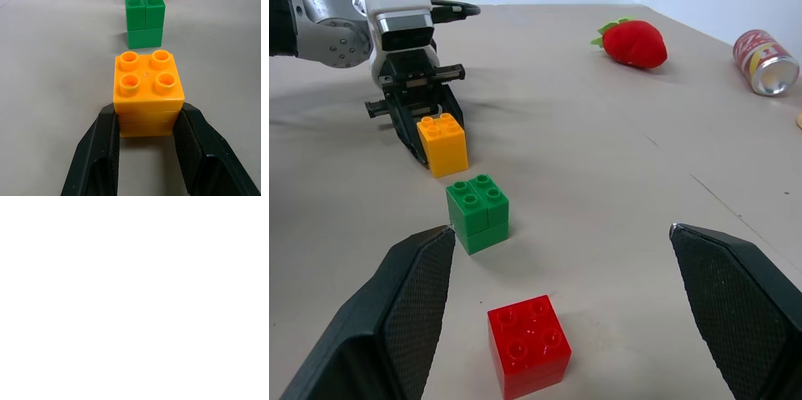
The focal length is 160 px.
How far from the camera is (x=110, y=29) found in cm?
19.0

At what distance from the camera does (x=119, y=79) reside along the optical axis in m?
0.076

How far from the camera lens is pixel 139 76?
3.25 inches

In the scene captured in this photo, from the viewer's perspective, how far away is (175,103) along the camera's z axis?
0.075m

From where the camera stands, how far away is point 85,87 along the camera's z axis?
0.132 meters

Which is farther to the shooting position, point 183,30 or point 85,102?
point 183,30

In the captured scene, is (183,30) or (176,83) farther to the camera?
(183,30)

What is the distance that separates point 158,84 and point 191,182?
0.149 feet

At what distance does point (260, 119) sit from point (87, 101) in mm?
120

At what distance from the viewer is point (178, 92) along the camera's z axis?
75 millimetres

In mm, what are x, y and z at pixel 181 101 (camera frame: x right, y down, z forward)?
(23, 1, 73)

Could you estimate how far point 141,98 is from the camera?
0.074 m

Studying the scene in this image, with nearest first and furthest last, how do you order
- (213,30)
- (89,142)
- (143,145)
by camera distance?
1. (89,142)
2. (143,145)
3. (213,30)

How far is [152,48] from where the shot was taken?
16.0 centimetres

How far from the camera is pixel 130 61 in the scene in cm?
9.0

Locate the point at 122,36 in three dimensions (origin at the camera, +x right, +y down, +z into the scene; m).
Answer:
(-0.008, -0.070, 0.180)

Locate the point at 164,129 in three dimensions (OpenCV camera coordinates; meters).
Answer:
(0.020, 0.018, 0.095)

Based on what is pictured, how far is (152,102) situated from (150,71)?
0.019 metres

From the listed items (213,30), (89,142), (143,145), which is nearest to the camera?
(89,142)

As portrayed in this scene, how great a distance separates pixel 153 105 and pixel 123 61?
0.028 metres

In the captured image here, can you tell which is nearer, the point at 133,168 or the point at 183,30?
the point at 133,168

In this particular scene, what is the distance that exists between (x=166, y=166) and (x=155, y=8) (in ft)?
0.393

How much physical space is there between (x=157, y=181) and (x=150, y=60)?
2.56 inches
